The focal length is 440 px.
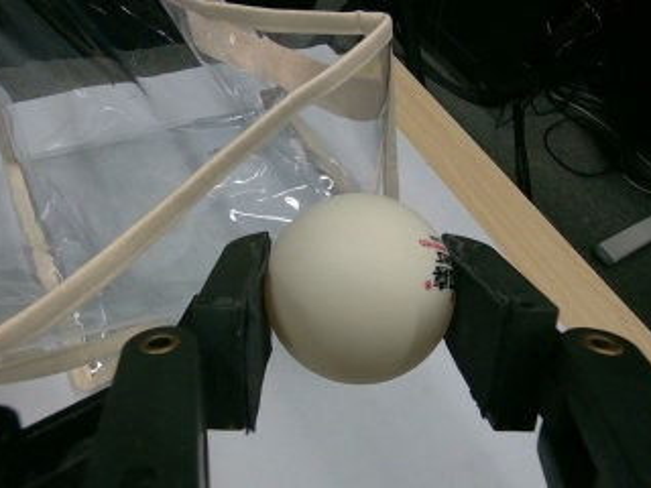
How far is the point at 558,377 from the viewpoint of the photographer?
0.069 m

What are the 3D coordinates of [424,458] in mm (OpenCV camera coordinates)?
(65, 143, 294)

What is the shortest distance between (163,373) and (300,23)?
0.197 meters

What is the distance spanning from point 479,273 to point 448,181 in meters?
0.393

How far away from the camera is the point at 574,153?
1.513 m

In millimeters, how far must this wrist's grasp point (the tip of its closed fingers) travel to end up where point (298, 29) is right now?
154

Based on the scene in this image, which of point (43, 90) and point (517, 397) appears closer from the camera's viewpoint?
point (517, 397)

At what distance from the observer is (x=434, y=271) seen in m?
0.088

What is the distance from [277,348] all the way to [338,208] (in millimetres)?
236

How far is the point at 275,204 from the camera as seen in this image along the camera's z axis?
38.2 cm

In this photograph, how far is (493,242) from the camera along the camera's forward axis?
1.349 ft

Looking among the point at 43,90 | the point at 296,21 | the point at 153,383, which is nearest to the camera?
the point at 153,383

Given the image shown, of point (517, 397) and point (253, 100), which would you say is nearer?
point (517, 397)

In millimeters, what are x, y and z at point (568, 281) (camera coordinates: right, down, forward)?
(231, 36, 422)

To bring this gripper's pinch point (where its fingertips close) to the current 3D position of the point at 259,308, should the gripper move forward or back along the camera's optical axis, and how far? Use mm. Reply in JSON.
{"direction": "back", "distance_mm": 29}

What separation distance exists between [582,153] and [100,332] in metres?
1.646

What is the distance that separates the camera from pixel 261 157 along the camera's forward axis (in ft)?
1.332

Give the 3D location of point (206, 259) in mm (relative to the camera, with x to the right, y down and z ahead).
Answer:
(-92, 12, 340)

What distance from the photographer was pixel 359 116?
249 mm

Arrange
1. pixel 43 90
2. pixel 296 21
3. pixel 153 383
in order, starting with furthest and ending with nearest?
1. pixel 43 90
2. pixel 296 21
3. pixel 153 383

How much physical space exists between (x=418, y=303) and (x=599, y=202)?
62.12 inches

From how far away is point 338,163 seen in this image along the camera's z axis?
420mm

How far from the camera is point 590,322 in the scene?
1.317 feet

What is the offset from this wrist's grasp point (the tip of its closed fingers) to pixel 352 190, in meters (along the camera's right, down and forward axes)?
(0.018, -0.056, 0.293)

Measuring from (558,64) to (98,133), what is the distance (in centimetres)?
170.0

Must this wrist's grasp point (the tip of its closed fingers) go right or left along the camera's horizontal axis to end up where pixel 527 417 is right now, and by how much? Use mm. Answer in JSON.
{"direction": "right", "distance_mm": 28}

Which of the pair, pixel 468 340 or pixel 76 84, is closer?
pixel 468 340
